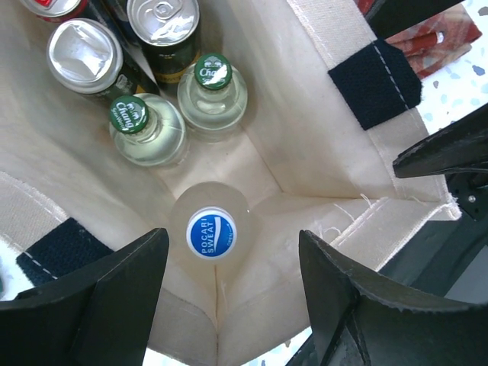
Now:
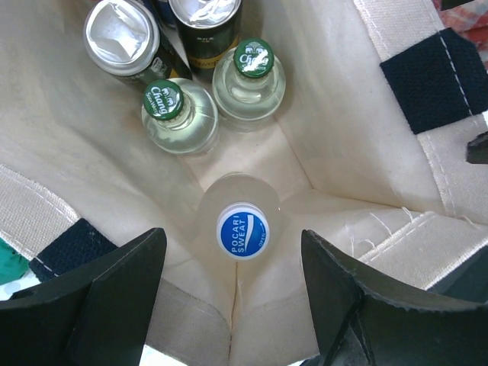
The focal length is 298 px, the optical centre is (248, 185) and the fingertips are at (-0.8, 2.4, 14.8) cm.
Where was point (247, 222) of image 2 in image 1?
[215, 223]
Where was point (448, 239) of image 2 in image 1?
[401, 216]
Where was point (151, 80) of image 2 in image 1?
[116, 96]
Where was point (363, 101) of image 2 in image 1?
[317, 105]
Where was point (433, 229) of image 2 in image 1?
[388, 210]
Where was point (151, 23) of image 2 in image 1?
[113, 42]
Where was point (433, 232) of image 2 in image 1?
[389, 213]
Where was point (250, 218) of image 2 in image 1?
[217, 219]
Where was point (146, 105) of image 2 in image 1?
[112, 120]
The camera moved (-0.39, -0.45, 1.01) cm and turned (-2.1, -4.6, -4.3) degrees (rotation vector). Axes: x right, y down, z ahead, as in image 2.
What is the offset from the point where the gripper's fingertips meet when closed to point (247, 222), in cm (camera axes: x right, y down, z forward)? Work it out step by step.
Same point in image 1: (215, 223)
Lens distortion: small, but the shift is too small to rely on once the turn is undone
Depth by eye ≈ 16.2 cm
Right of the camera = (x − centre x) × depth / focal length = (247 − 248) × 16.2 / 298 = -0.1 cm
Down from the camera = (y − centre y) × depth / focal length = (222 − 185) × 16.2 / 298 = 2.0 cm
Offset = (right, down, depth) − fingertips = (-0.1, 2.0, 16.2) − (-0.8, 2.4, 14.8) = (0.7, -0.4, 1.4) cm
If I closed now, would that point be between the fingertips? maybe
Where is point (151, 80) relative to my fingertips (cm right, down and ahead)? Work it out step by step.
Same point in image 1: (116, 96)
Lens distortion: small
With the camera's turn undone = (116, 96) rotated by (2.1, 4.6, 4.3) degrees = (149, 78)
Disparity in x = 149 − 151 = -2 px, too small to triangulate
Depth by eye ≈ 24.1 cm
Right of the camera ≈ -8.0 cm
Down from the camera ≈ -8.5 cm
Offset = (right, down, depth) − fingertips = (-8.0, -8.5, 24.1) − (-0.8, 2.4, 14.8) = (-7.2, -10.9, 9.3) cm
If I closed now, would that point be between the fingertips? no
